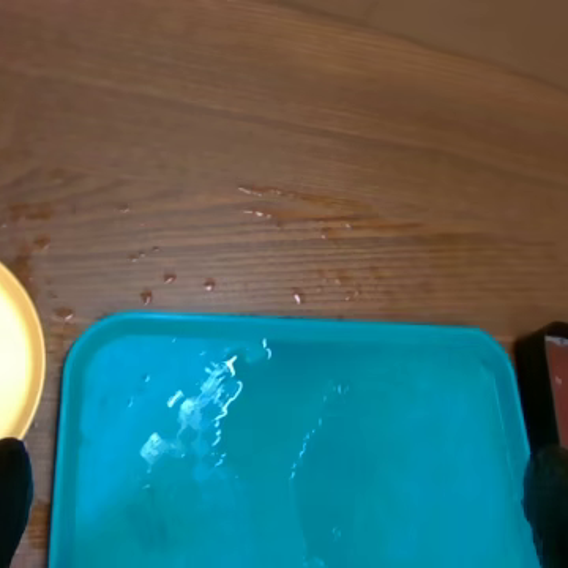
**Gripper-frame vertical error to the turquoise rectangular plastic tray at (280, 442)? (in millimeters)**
down by 218 mm

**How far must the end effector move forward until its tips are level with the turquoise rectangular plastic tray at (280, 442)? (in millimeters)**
239 mm

